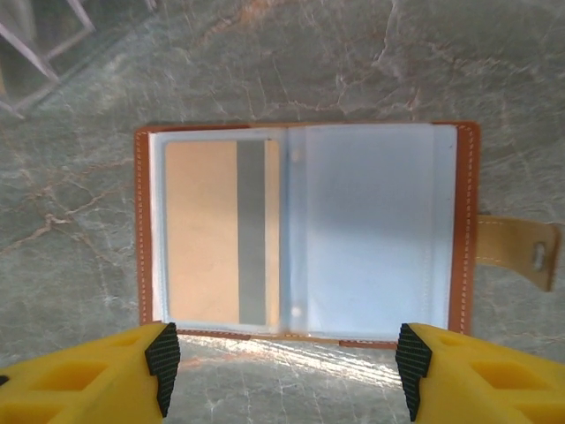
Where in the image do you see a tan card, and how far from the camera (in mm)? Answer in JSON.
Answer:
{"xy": [216, 232], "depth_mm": 162}

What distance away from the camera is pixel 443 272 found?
15.2 centimetres

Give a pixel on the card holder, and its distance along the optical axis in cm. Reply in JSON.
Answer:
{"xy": [371, 234], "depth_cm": 15.6}

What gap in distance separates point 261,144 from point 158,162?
2.03 inches

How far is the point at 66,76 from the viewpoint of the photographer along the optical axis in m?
0.176

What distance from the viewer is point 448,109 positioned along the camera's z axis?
0.496ft

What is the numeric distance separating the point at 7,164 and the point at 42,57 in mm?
63

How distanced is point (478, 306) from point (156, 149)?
0.169 metres

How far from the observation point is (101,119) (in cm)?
17.6

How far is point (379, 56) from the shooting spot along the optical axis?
0.153 meters

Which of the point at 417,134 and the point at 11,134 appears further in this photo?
the point at 11,134

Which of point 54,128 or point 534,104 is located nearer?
point 534,104

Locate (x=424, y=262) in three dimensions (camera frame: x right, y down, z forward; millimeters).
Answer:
(61, 24, 152)

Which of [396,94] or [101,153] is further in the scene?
[101,153]

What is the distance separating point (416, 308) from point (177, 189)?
12.2 cm

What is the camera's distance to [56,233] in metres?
0.185

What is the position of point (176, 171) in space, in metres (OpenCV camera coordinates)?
(-0.053, -0.018, 0.165)

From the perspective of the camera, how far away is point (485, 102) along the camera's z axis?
14.9 cm

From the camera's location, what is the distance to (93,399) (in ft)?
0.185
